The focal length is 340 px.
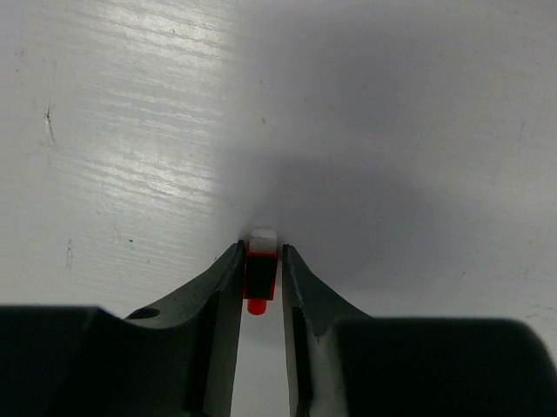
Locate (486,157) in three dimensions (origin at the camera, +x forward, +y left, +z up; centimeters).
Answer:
(13.8, -8.6, 2.2)

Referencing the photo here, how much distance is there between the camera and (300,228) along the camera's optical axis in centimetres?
14.9

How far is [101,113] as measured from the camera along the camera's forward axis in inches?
4.97

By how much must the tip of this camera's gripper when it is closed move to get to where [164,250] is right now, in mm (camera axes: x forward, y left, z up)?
(2, 44, 0)

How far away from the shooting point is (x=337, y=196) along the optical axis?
5.64 inches

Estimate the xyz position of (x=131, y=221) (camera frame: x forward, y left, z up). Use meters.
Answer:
(0.145, 0.062, -0.005)

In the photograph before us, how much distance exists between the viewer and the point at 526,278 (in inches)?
6.44

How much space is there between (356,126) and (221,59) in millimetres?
56

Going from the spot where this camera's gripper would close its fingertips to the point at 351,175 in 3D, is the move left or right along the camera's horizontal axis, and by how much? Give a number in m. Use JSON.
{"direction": "right", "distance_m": 0.036}

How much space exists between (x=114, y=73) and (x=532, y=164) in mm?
168

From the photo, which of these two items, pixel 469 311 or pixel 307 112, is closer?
pixel 307 112

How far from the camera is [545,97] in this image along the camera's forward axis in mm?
129

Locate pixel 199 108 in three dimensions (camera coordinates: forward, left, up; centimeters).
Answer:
(12.7, 2.9, 3.8)

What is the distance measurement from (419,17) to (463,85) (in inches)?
1.19

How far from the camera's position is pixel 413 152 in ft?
0.45

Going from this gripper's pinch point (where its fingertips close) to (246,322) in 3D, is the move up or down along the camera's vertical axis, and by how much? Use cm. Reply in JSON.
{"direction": "down", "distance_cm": 3.8}

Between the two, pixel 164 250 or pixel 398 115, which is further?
pixel 164 250

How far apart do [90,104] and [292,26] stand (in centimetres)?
7.9

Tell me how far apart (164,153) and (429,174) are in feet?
0.35

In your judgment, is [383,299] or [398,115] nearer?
[398,115]

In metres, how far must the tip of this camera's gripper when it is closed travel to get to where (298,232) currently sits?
0.02

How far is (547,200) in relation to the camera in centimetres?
14.7

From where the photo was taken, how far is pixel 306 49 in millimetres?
120

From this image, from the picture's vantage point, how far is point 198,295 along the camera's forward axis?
9.0 centimetres

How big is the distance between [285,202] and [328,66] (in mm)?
55
